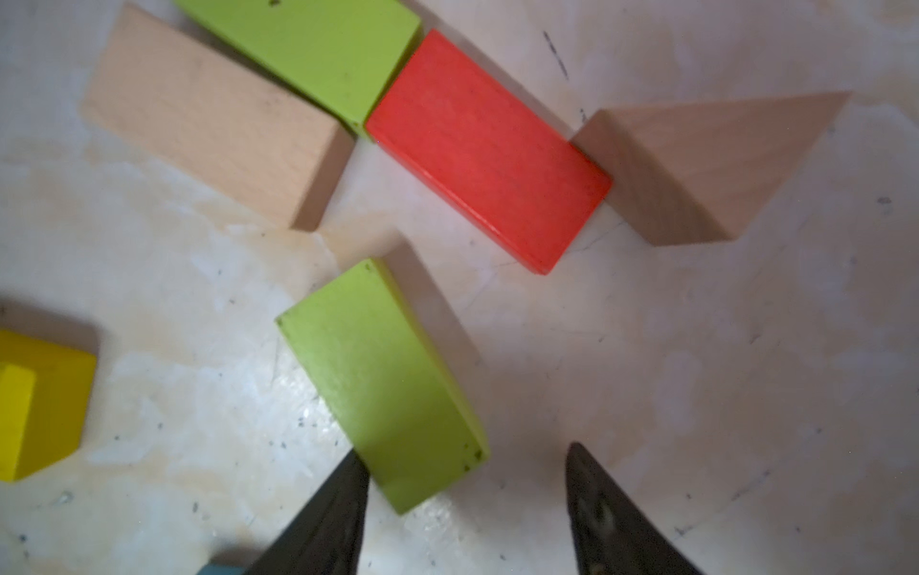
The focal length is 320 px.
1. Moving the red block at column 487, row 149 only sideways to close the gap with the tan block at column 214, row 115, does it go left or right?
left
2. In the camera image, which way should you not move to go from the tan block at column 214, row 115 toward the red block at column 487, row 149, right or left?
left
3. Zoomed in at the top of this image and scrolling down, which of the loose lime green block at column 383, row 377 or the tan block at column 214, row 115 comes into view first?
the tan block
